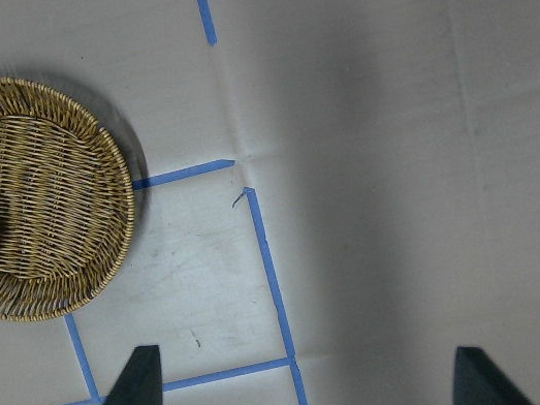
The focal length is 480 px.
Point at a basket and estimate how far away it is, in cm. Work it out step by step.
Location: (14, 146)
Opposite edges: (29, 82), (29, 320)
Span in the image = 320 - 82 = 238 px
True span ≈ 24.5 cm
Distance = focal length × true span / span in the image = 480 × 24.5 / 238 = 49.4 cm
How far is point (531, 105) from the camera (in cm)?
49.6
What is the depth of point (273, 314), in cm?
53.7
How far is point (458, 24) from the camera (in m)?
0.477
